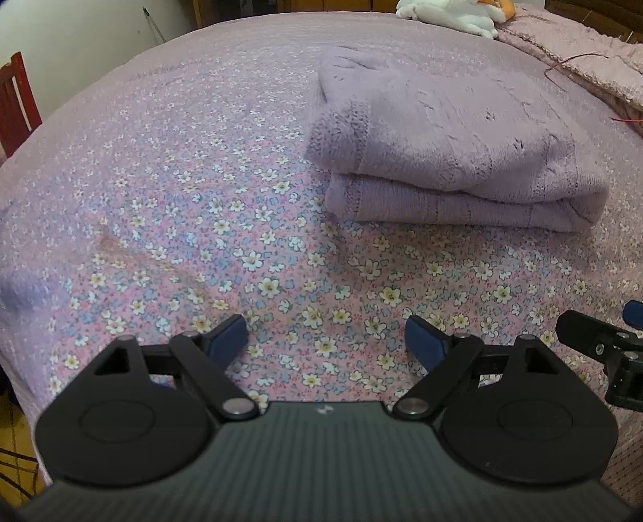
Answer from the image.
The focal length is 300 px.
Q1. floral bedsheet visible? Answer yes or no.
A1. yes

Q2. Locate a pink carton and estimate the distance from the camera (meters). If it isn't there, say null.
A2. null

